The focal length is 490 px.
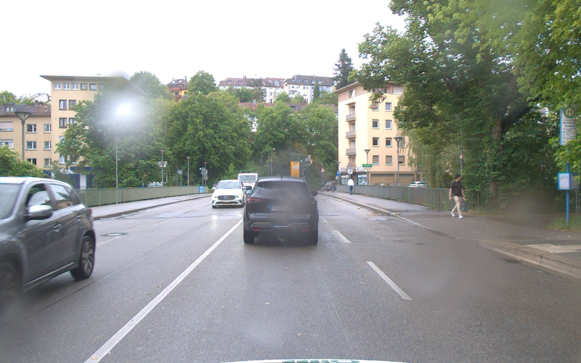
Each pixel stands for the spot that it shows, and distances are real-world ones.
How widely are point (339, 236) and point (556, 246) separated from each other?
5.49 metres

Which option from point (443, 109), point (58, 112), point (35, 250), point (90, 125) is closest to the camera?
point (35, 250)

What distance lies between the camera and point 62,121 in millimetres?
78555

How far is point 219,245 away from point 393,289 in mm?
5541

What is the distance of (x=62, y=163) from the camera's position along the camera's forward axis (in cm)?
7842

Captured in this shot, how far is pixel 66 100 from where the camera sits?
78431 millimetres

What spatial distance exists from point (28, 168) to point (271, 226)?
1465 centimetres

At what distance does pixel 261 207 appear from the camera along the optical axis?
432 inches

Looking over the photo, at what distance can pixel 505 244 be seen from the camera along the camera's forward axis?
10.9 metres

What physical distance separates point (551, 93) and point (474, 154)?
721 centimetres

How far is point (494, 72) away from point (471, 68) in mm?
1264

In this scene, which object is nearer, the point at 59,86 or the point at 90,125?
the point at 90,125

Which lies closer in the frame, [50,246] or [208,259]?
[50,246]

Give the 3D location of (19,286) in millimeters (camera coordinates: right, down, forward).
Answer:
(-3058, 1140, 5418)

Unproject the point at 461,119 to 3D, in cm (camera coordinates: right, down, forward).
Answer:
(755, -257, 2222)

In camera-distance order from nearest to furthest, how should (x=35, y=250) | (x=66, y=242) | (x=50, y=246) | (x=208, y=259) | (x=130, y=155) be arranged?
1. (x=35, y=250)
2. (x=50, y=246)
3. (x=66, y=242)
4. (x=208, y=259)
5. (x=130, y=155)

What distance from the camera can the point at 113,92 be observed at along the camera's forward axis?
68713 millimetres

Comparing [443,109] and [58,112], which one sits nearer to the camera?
[443,109]

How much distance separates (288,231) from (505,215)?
42.0 feet

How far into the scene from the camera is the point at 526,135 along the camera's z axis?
21.3 m

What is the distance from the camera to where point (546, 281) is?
7.66 m

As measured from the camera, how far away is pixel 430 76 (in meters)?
22.6

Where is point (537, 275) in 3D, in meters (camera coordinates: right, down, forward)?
(4.04, 1.54, 8.16)
